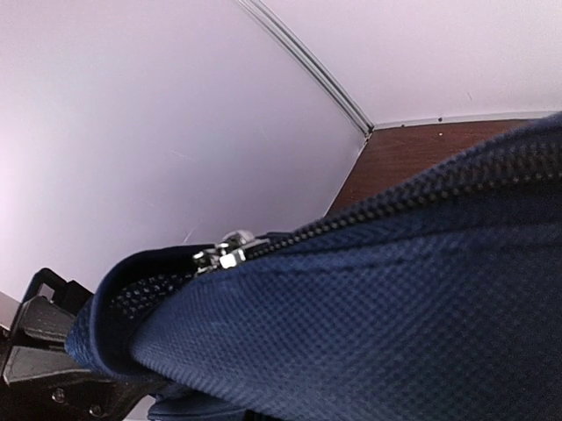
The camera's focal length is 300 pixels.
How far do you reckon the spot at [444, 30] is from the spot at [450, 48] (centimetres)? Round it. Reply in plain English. Somewhere around 4 centimetres.
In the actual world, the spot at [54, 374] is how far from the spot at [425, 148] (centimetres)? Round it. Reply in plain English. 61 centimetres
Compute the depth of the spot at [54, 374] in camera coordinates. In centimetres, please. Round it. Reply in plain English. Approximately 8 centimetres.
